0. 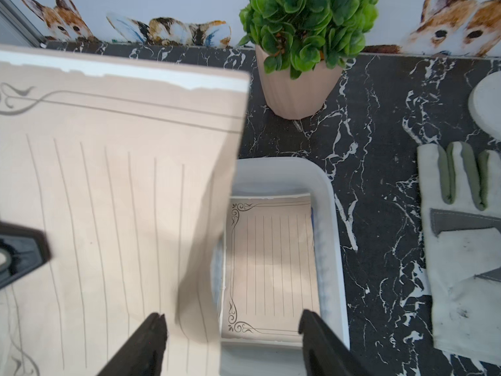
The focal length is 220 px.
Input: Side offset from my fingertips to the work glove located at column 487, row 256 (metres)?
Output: right 0.314
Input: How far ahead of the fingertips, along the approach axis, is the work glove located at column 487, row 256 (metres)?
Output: 0.154
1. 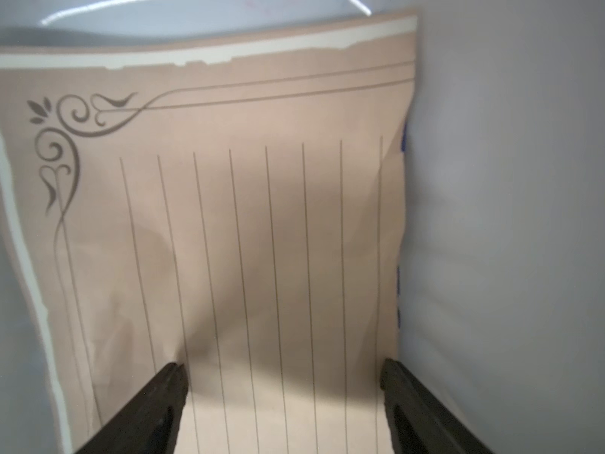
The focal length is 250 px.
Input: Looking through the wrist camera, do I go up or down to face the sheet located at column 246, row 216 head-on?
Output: up
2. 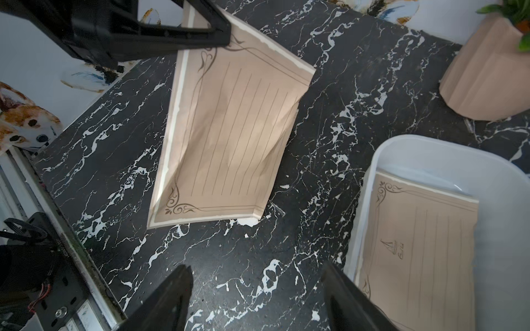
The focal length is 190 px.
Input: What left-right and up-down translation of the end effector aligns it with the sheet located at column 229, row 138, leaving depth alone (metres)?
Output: left 0.030, up 0.029
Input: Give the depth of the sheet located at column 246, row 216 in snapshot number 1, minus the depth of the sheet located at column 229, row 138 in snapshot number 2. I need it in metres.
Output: -0.098
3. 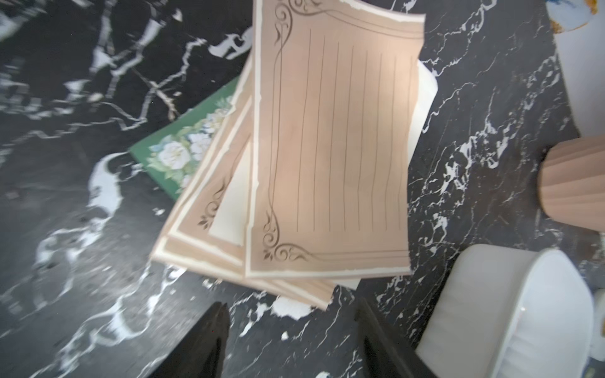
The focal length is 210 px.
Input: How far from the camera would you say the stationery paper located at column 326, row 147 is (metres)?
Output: 0.162
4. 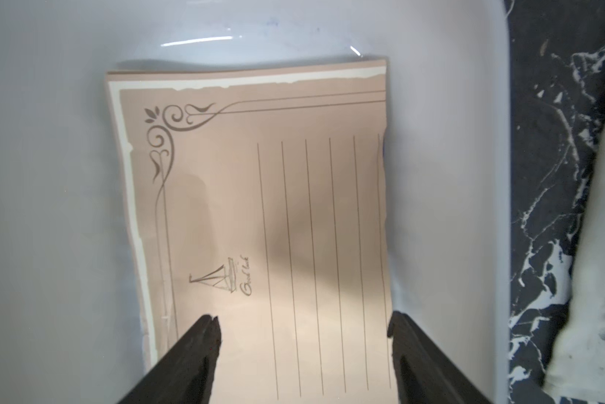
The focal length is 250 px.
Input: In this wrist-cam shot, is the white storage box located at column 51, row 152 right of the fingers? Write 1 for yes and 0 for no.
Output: 0
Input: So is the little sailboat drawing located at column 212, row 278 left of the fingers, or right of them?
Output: left
